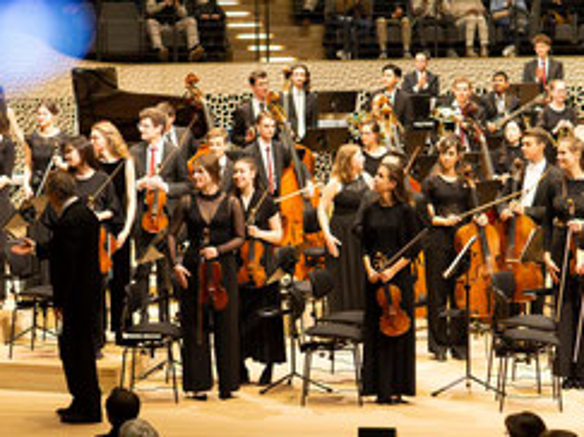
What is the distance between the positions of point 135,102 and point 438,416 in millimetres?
4769

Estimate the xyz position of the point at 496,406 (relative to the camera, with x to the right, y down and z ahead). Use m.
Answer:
(1.24, 1.15, 10.42)

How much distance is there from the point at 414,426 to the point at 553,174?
2.31 metres

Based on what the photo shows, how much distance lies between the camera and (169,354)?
35.5 ft

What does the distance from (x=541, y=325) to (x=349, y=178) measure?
1828 millimetres

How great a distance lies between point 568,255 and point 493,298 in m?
0.64

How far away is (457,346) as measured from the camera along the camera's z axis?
11.9 m

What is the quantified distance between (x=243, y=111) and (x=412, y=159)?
1.52 metres

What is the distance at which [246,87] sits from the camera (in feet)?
60.8

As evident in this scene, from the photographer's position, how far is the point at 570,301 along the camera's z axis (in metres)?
10.6

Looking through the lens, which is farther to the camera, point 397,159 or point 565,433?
point 397,159

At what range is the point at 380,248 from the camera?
33.7 feet

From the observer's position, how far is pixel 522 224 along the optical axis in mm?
11465

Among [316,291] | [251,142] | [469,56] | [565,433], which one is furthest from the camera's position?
[469,56]

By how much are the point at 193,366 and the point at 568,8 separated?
10.9 m

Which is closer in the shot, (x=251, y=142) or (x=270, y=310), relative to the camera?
(x=270, y=310)

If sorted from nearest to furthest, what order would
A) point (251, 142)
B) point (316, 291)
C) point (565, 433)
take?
point (565, 433)
point (316, 291)
point (251, 142)

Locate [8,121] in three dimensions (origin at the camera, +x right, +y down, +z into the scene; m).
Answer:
(-2.01, -0.69, 11.97)

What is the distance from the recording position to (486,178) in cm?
1264

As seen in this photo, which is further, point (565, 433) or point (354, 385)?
point (354, 385)

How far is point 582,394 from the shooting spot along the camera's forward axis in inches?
424

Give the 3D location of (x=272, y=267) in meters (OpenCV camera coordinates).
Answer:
(-0.12, 0.31, 10.65)

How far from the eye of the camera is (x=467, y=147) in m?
14.7
